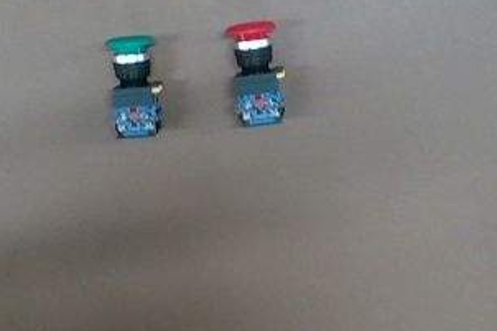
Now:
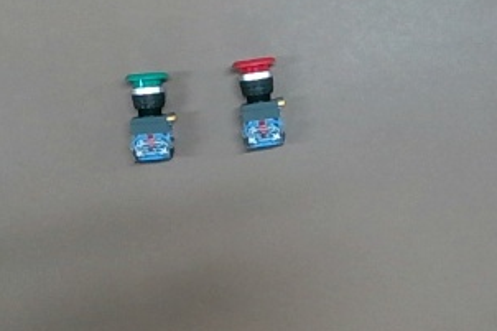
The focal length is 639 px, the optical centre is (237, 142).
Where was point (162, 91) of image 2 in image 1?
[146, 58]
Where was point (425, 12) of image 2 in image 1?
out of view
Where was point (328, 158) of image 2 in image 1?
[332, 136]
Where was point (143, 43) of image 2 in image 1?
[126, 2]
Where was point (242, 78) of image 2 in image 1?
[237, 46]
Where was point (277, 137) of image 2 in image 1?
[275, 113]
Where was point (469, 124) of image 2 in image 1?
[493, 101]
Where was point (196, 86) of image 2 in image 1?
[186, 51]
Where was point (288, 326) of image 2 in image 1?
[284, 312]
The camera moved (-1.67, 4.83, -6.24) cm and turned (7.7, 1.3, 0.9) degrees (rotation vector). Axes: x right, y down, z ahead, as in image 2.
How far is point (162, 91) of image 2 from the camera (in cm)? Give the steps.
Same point in image 1: (146, 58)
Lens distortion: small
Without the rotation = (146, 58) rotated by (-7.7, -1.3, -0.9) degrees = (131, 146)
Shift in y = 146 − 91 = 55 px
Pixels from centre = 146 − 142 = 4 px
Depth = (focal length × move down − pixels from centre × move ahead) / shift = (639 × 4.83 − 4 × (-6.24)) / 55 = (3086.37 − (-24.96)) / 55 = 3111.33 / 55 = 56.6 cm
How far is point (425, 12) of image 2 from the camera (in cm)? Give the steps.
Same point in image 1: out of view, so can't triangulate
Depth by eye ≈ 56.2 cm
